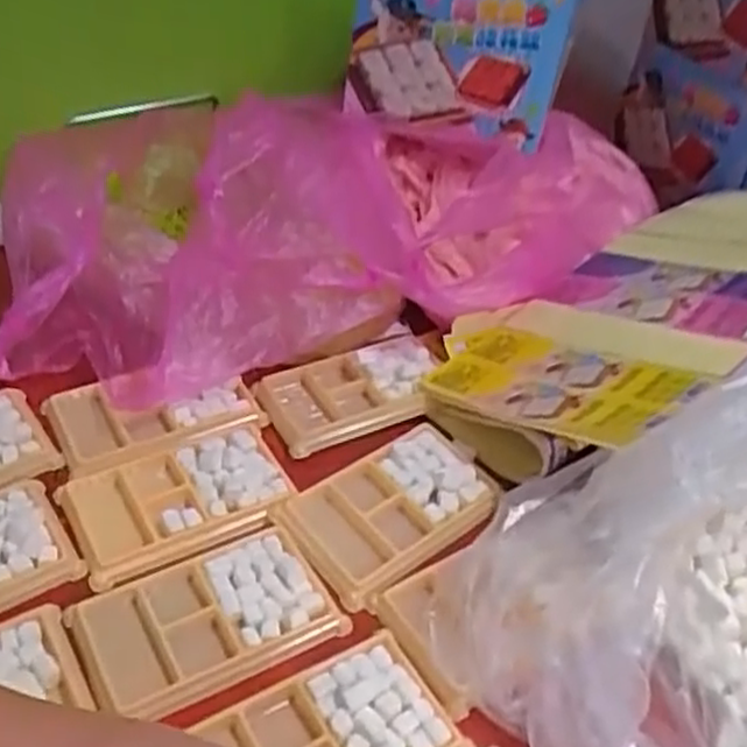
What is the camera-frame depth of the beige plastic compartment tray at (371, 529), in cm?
52.5
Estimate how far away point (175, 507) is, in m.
0.516
